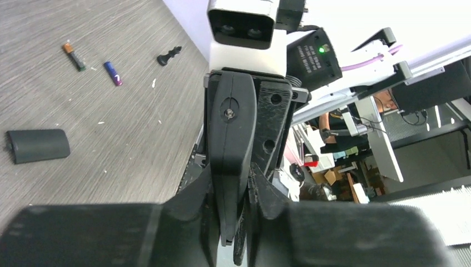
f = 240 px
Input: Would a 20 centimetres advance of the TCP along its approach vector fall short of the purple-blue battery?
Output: yes
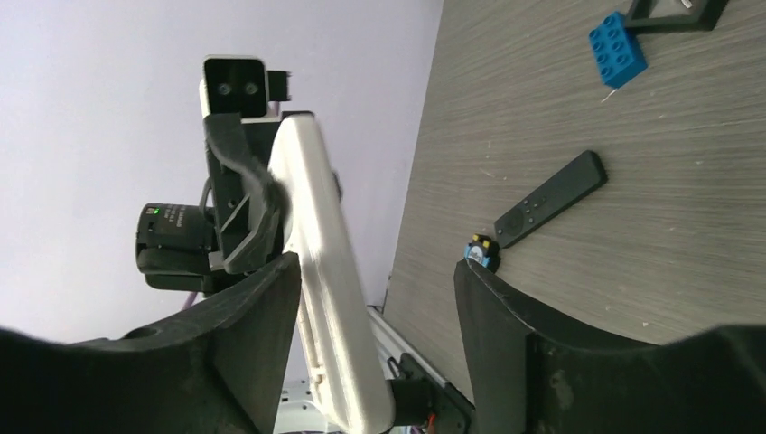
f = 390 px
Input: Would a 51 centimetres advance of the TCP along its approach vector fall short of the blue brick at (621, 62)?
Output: no
